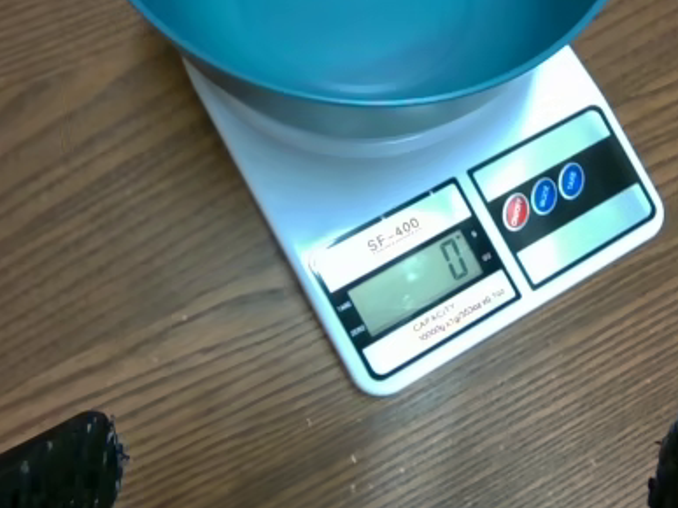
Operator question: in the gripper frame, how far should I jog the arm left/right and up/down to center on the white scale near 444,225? Right 1.9 centimeters, then down 2.1 centimeters.
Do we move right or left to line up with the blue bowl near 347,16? Left.
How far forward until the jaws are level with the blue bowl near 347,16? Approximately 17.1 centimeters.
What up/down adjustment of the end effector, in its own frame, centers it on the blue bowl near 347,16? Up 5.4 centimeters.
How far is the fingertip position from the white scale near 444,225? Approximately 14.0 centimeters.
